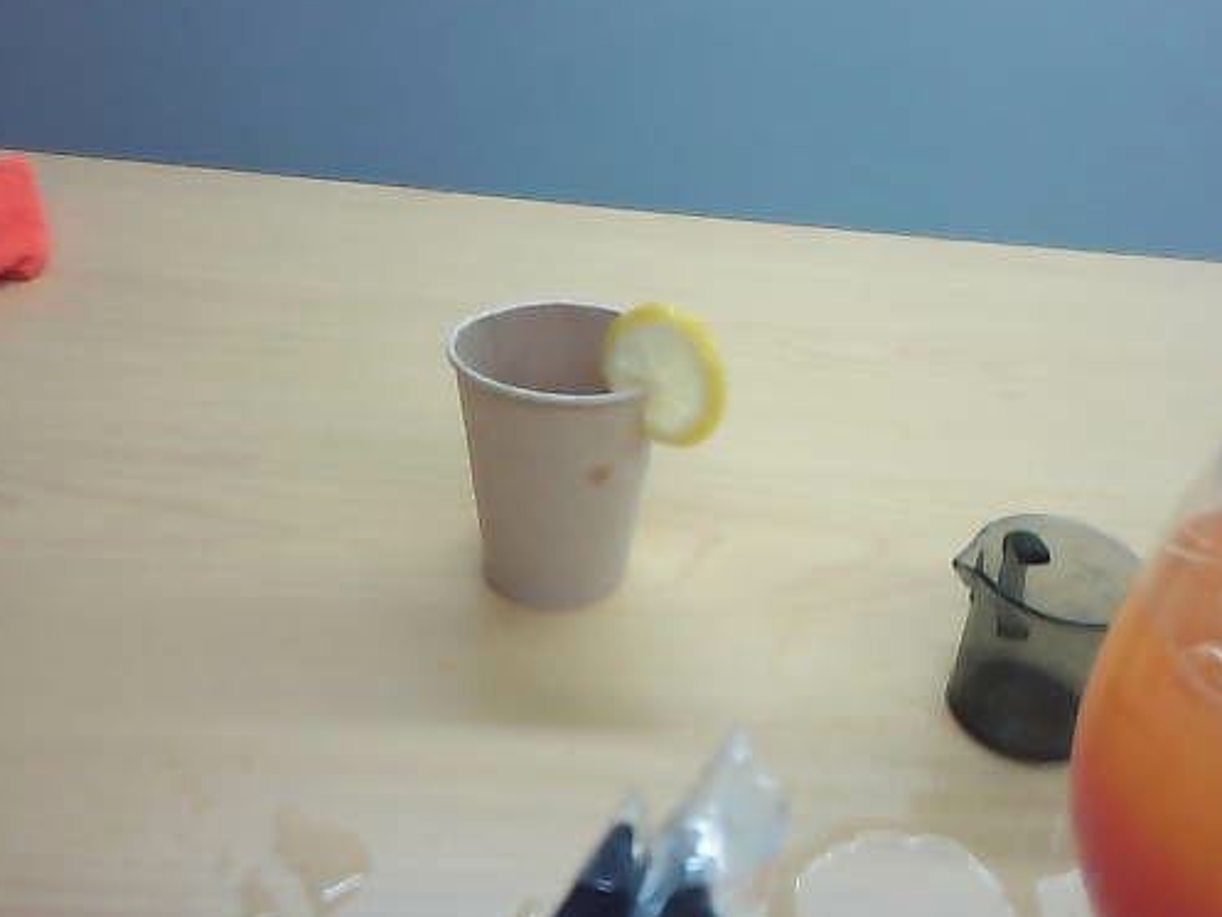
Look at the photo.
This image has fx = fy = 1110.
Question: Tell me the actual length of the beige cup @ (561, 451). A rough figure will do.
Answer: Approximately 4 inches.

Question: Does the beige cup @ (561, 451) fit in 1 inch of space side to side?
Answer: No.

